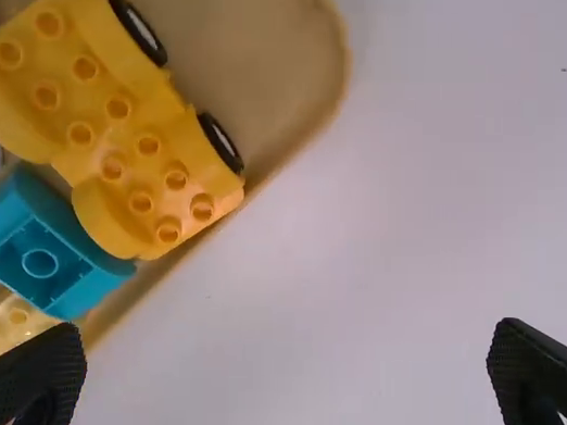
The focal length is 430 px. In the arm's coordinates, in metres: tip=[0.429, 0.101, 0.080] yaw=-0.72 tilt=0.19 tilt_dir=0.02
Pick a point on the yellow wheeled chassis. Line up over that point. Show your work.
Yellow wheeled chassis: at (104, 124)
Spot straight below the gripper: (255, 198)
Gap right in the picture ≈ -0.053 m
Gap up in the picture ≈ 0.038 m
Picture right, in the arm's axes = (cos(yaw), sin(yaw)) = (cos(-0.72), sin(-0.72)) = (0.752, -0.659)
Picture up, in the arm's axes = (-sin(yaw), cos(yaw)) = (0.659, 0.752)
Move = gap right * picture right + gap up * picture up = -0.053 * (0.752, -0.659) + 0.038 * (0.659, 0.752) = (-0.015, 0.064) m
New position = tip + move = (0.429, 0.101) + (-0.015, 0.064) = (0.414, 0.165) m
Length of the move = sqrt((-0.015)^2 + 0.064^2) = 0.066 m
Lined up to begin with (within 0.02 m)? 0.066 >= 0.02, so no
